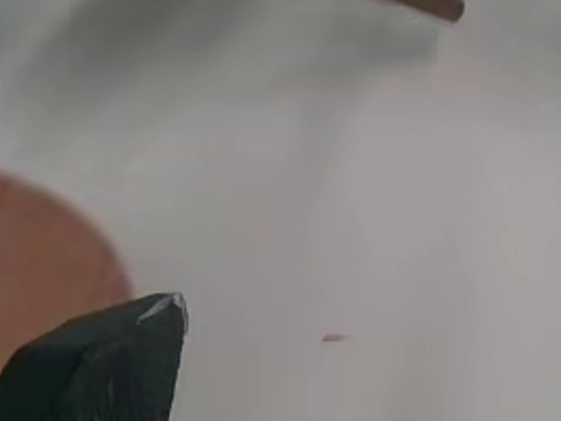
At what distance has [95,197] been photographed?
0.30m

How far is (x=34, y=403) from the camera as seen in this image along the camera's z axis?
0.07 metres

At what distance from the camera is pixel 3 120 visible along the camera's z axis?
1.051ft

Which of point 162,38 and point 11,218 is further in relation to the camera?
point 162,38

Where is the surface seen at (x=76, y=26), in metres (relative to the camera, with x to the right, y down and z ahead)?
(-0.082, -0.076, 0.360)

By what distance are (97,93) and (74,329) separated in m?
0.26

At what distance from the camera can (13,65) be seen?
34.1 cm

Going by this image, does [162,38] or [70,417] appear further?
[162,38]

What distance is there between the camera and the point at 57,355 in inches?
3.09

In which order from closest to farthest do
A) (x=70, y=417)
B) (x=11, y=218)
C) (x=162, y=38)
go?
(x=70, y=417)
(x=11, y=218)
(x=162, y=38)

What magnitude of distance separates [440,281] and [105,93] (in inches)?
5.85

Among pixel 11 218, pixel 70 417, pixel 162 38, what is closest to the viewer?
pixel 70 417

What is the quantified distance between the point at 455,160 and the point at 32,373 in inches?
10.34

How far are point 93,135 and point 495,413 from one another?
175 mm

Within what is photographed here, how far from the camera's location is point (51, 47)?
1.148 ft

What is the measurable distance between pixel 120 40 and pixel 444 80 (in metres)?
0.14

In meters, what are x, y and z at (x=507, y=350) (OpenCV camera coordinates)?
(0.074, 0.046, 0.264)

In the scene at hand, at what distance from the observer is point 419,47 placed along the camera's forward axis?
1.191 feet

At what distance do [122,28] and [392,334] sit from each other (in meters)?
0.18

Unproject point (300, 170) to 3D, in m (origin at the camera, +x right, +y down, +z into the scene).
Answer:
(0.008, -0.015, 0.312)

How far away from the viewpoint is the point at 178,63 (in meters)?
0.35

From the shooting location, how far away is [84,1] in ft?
1.22
